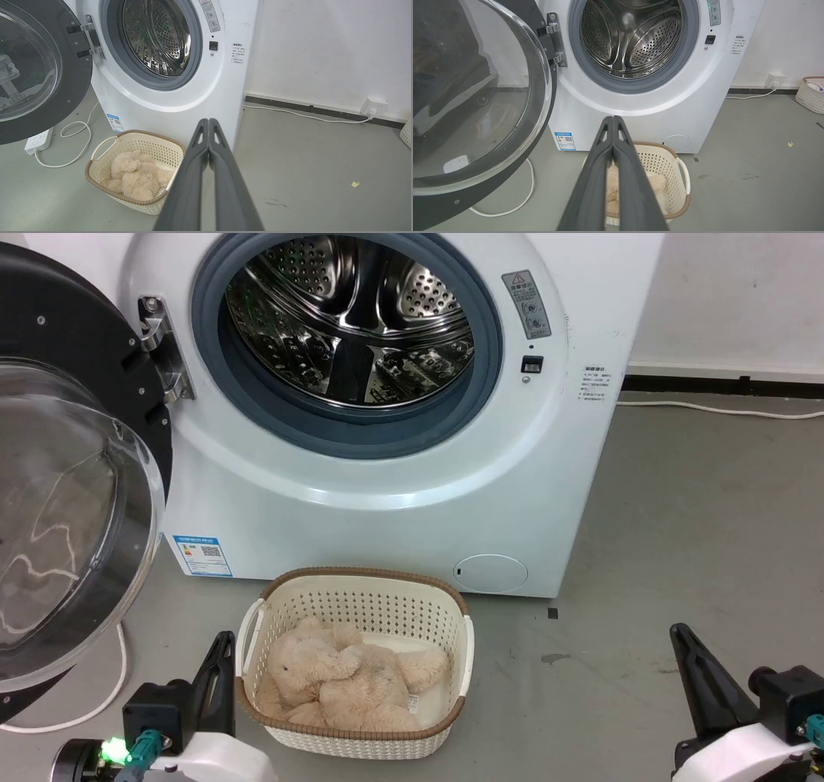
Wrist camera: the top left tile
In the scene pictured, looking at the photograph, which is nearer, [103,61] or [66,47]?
[66,47]

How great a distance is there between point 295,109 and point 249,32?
809mm

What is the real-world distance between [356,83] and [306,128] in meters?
0.35

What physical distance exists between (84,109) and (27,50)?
75.9 cm

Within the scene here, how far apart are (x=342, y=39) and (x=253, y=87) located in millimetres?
476

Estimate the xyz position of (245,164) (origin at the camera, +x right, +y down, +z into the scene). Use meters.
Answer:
(0.182, 0.224, 0.689)

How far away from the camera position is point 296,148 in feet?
2.48

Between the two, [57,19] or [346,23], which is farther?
[346,23]

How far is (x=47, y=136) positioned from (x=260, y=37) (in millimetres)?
1220

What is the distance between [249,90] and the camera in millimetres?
1021

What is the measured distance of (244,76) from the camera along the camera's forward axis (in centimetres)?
41.3

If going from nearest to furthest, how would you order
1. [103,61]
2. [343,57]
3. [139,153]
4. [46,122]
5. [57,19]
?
[57,19] < [46,122] < [103,61] < [139,153] < [343,57]

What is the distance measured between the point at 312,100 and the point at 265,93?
0.877ft

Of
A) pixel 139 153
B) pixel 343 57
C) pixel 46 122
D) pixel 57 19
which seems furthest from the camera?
pixel 343 57

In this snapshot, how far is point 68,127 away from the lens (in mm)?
882

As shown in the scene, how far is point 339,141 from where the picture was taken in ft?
2.55

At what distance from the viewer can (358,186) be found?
592 mm

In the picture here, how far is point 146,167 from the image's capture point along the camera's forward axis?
1.799 feet

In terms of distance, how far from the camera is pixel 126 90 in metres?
0.61

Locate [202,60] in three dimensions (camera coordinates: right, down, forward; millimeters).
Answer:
(-6, -151, 448)

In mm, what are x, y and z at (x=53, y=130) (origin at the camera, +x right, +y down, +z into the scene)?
(-849, 98, 863)

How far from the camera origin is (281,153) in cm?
73.6

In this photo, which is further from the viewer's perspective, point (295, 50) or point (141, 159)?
point (295, 50)
